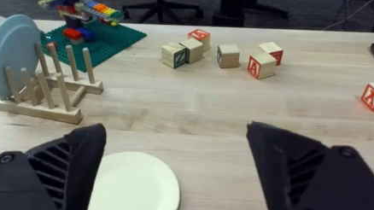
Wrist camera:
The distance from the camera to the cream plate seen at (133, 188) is 33 centimeters.
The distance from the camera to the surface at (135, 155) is 36 centimeters.
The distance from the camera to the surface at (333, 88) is 49 centimeters.
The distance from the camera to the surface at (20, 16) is 39 centimeters.
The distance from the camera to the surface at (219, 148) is 39 centimeters.
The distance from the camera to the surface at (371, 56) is 57 centimeters.
